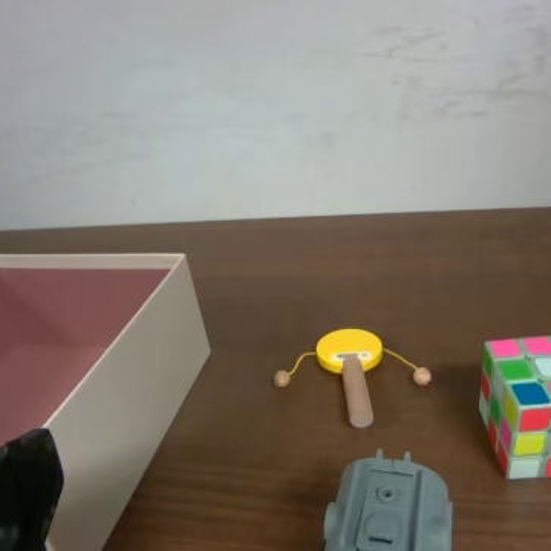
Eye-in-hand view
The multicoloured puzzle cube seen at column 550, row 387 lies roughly 211 mm from the fingertips.
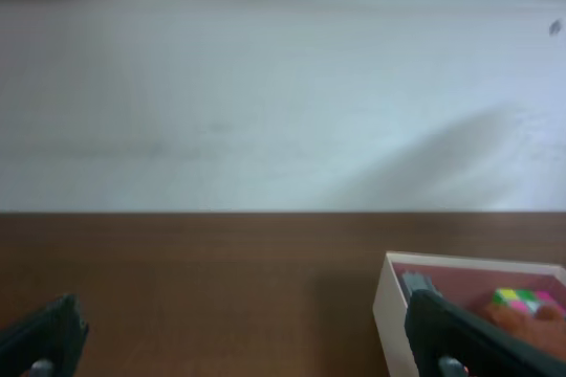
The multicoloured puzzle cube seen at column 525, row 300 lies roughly 433 mm from the fingertips.
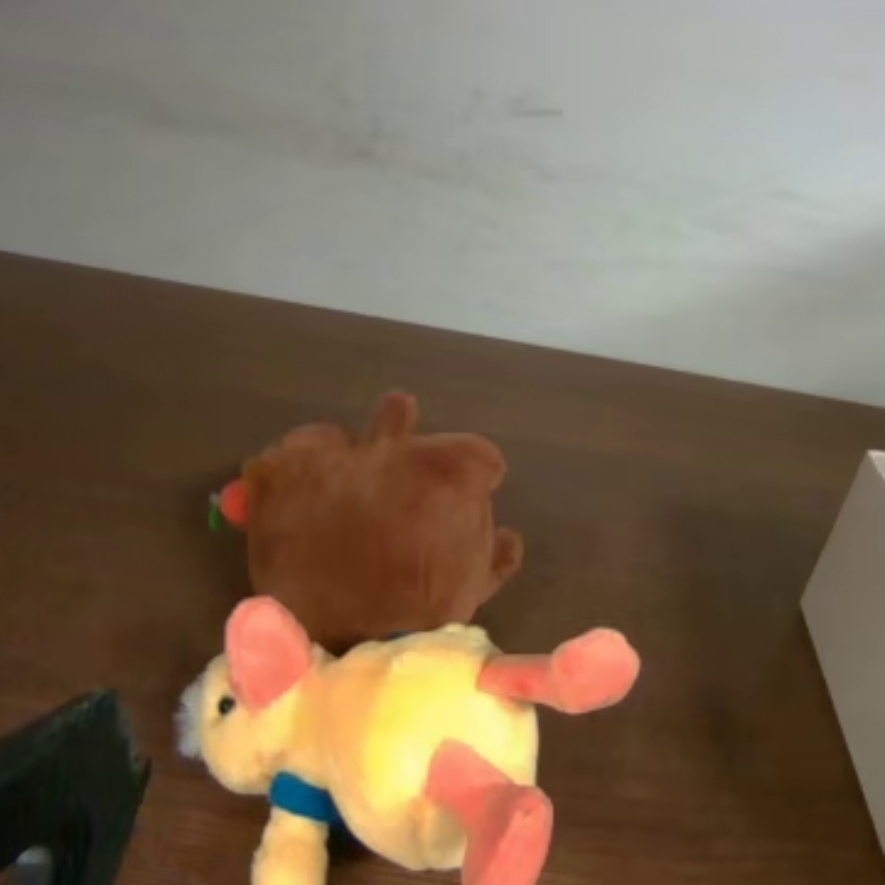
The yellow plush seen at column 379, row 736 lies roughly 139 mm from the fingertips.
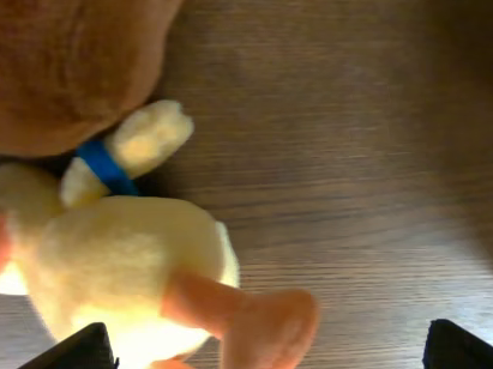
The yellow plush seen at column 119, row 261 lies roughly 52 mm from the fingertips.
